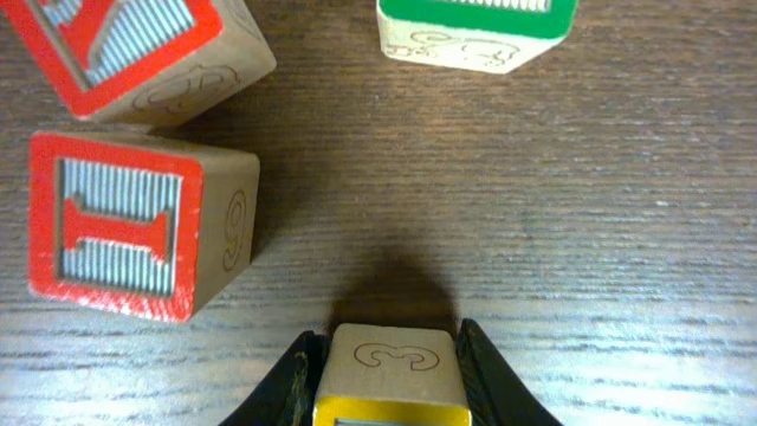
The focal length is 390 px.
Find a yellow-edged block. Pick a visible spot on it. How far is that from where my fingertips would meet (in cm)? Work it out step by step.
Where the fingertips would meet: pixel (375, 350), depth ≈ 9.5 cm
Yellow-edged block: pixel (393, 379), depth ≈ 7.8 cm
Ahead = object depth − fingertip depth = 7.8 − 9.5 = -1.7 cm
Right of the fingertips ≈ 0.4 cm
Down from the fingertips ≈ 0.0 cm
Straight-line distance = √(ahead² + right² + down²) = √((-1.7)² + 0.4² + 0.0²) = 1.7 cm
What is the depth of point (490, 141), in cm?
9.4
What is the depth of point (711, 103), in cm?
9.1
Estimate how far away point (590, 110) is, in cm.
9.2
